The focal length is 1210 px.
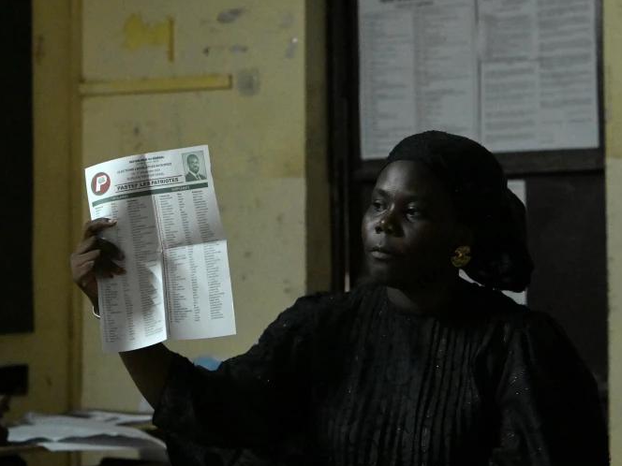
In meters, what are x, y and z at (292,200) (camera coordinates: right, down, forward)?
(-0.06, -0.11, 4.17)

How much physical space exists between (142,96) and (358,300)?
2376mm

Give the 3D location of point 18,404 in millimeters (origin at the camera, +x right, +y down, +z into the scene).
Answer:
(-1042, 612, 4308)

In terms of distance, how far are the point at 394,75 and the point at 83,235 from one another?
7.64ft

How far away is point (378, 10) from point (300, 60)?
0.34 meters

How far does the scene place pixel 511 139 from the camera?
160 inches

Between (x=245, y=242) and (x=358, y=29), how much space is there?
86cm

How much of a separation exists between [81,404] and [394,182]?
275 cm

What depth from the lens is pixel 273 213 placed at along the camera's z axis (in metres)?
4.21

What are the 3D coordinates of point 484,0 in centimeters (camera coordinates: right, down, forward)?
(59, -79, 409)

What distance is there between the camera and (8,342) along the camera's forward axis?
4.25 meters

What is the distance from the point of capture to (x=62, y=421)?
12.0ft

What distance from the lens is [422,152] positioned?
208 centimetres

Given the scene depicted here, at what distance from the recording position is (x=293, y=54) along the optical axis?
13.6ft

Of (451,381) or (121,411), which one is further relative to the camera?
(121,411)

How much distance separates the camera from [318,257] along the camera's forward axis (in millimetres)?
4228

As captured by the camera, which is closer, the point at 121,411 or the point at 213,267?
the point at 213,267

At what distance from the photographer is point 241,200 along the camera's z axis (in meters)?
4.26

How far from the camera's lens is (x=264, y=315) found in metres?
4.21

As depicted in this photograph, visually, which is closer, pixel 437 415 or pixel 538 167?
pixel 437 415

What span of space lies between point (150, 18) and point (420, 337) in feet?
8.57
